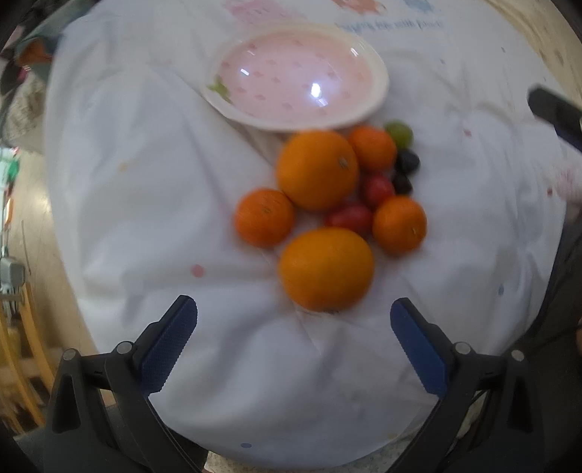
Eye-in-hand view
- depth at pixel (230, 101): 0.196 meters.
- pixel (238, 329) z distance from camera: 0.154 meters.
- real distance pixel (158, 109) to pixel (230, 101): 0.082 meters.
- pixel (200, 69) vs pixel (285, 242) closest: Pixel (285, 242).
